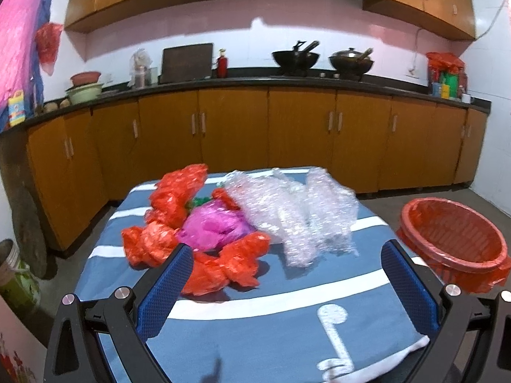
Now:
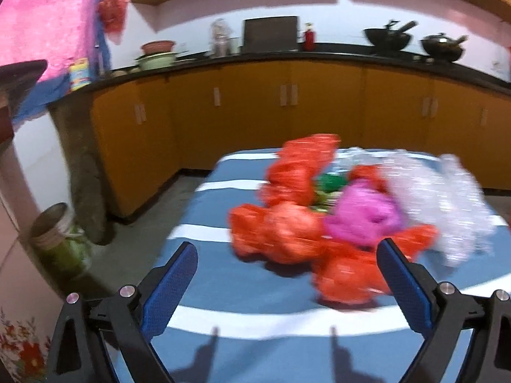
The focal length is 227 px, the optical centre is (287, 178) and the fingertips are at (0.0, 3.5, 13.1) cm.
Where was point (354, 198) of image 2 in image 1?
[198, 216]
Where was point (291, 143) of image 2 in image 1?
[167, 176]
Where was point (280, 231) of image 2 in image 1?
[147, 243]
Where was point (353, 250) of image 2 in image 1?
[200, 255]
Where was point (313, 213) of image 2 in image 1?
[167, 229]
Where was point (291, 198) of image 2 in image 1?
[165, 219]
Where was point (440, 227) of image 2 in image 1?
[281, 233]
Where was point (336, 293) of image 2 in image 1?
[188, 287]
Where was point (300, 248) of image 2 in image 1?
[162, 255]
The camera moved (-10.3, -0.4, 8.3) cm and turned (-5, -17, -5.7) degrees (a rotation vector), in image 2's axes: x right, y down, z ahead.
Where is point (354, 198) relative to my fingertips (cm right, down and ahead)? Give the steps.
Same point in image 1: (198, 216)
Lens distortion: too large to triangulate
Depth ~ 23.2 cm
Right of the camera ~ 7.0 cm
Down from the camera ~ 2.1 cm
Offset = (right, down, depth) - fingertips = (7.0, 2.1, 23.2) - (0.0, 3.5, 13.1) = (7.0, -1.4, 10.1) cm
Would closing now pinch that exact spot? no
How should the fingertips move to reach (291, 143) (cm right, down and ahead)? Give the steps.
Same point in image 1: (167, 176)
Lens distortion: too large to triangulate
Depth ~ 32.8 cm
Right of the camera = (x - centre x) * depth / focal length = (291 - 287) * 32.8 / 227 = 0.6 cm
Down from the camera = (y - centre y) * depth / focal length = (143 - 178) * 32.8 / 227 = -5.1 cm
Offset = (right, down, depth) - fingertips = (0.6, -5.1, 32.8) - (0.0, 3.5, 13.1) = (0.6, -8.6, 19.7) cm
Would closing now pinch that exact spot? no
